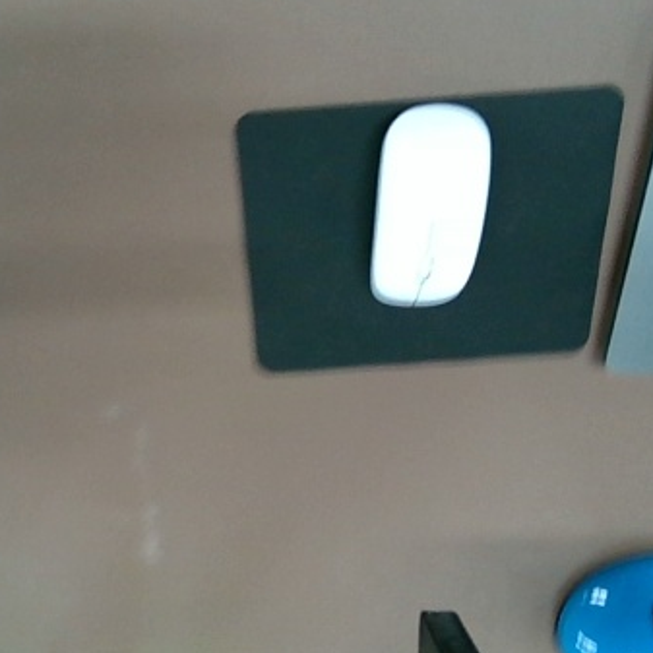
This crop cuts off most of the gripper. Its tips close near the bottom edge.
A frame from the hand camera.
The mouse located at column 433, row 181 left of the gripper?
No.
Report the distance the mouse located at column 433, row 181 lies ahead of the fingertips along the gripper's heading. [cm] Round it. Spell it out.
Twenty-five centimetres.
